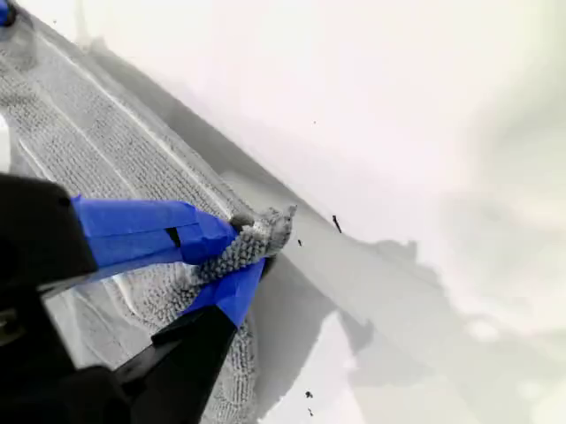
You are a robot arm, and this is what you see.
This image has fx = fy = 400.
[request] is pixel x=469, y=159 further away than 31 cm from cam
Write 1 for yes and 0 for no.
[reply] 0
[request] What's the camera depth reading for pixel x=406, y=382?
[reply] 17.4 cm
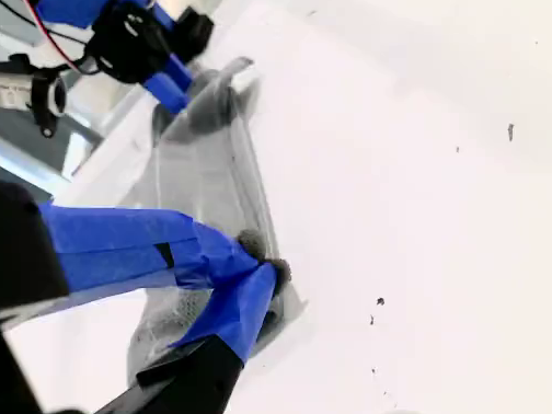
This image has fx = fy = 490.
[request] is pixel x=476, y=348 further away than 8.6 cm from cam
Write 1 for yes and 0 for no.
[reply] 1
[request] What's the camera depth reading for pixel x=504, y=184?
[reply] 18.3 cm
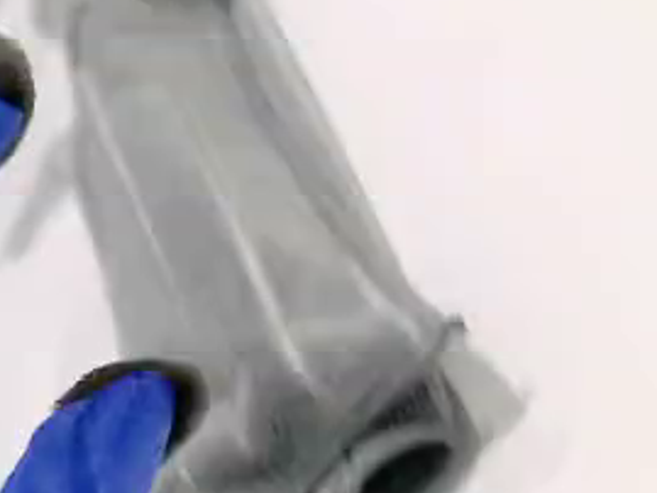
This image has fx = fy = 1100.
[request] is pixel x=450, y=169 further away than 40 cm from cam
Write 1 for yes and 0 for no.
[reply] 0
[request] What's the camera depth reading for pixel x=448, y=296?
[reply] 26.6 cm
